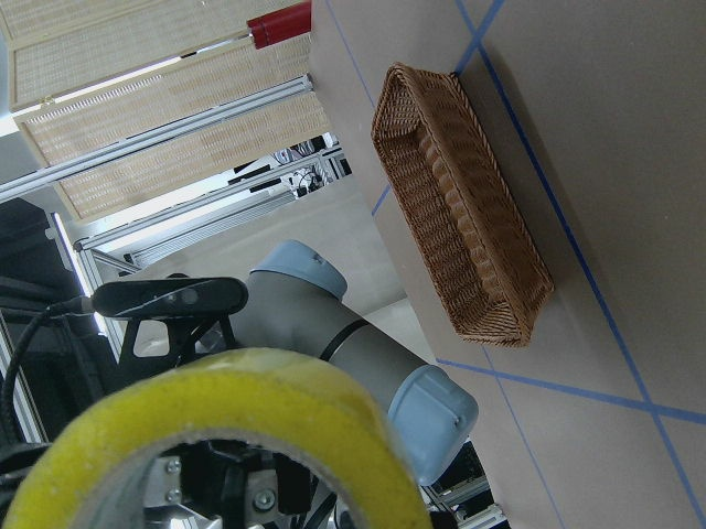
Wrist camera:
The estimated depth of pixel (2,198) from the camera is 48.3 in.
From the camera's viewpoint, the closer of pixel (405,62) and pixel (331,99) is pixel (405,62).
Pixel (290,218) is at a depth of 71.2 in.
